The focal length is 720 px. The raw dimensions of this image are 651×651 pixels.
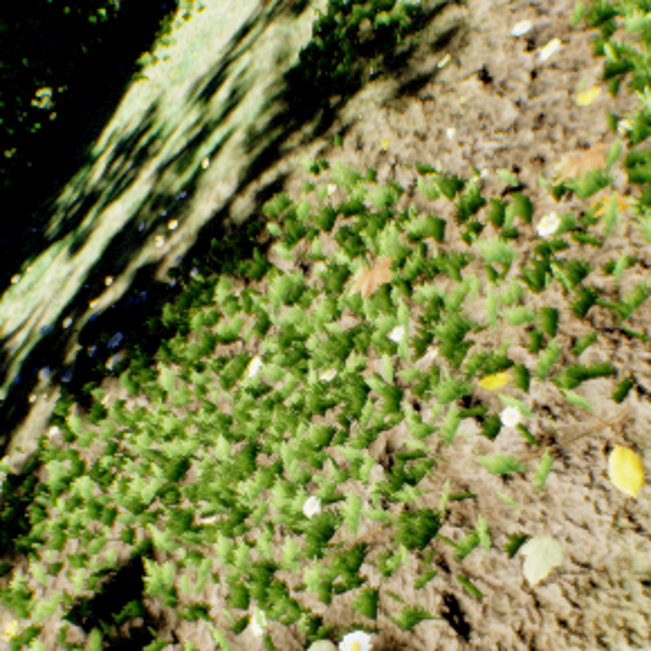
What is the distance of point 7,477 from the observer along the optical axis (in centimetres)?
371

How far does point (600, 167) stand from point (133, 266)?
3026mm

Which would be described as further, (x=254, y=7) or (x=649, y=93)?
(x=254, y=7)

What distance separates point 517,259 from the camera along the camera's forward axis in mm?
2207

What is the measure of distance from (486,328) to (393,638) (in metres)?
0.92

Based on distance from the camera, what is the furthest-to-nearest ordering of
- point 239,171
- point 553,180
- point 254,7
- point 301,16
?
1. point 254,7
2. point 301,16
3. point 239,171
4. point 553,180

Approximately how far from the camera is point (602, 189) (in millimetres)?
2116

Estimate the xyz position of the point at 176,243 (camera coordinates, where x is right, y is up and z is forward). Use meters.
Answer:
(-0.84, 0.42, 4.19)

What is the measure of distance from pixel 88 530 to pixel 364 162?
2008 mm

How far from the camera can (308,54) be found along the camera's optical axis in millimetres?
4373

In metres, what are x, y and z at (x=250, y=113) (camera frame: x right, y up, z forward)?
(-0.45, 1.21, 4.59)

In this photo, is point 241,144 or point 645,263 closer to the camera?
point 645,263

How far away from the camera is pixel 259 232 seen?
11.5ft

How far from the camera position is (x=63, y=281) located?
17.4ft

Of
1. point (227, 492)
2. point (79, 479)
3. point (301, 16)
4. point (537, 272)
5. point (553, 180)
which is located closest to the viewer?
point (537, 272)

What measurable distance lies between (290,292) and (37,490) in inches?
63.8

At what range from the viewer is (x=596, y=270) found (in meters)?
1.96

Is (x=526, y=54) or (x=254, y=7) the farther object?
(x=254, y=7)

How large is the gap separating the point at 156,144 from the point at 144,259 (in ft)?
5.03

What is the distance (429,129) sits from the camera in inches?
124

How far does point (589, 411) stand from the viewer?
1696 mm

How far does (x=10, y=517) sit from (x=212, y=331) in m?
1.43

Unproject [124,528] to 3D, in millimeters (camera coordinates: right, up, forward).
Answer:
(-792, -804, 2729)
